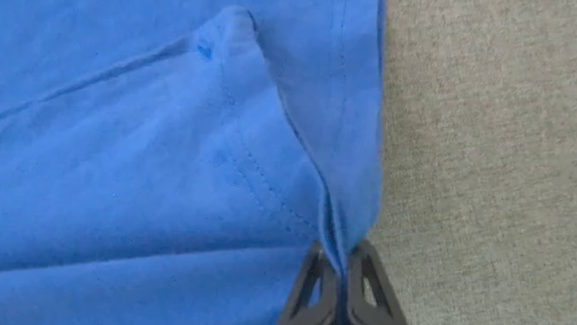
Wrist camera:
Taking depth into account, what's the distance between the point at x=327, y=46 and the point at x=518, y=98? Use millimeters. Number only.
73

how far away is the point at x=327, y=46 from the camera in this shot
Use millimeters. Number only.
160

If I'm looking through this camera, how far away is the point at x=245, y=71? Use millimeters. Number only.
153

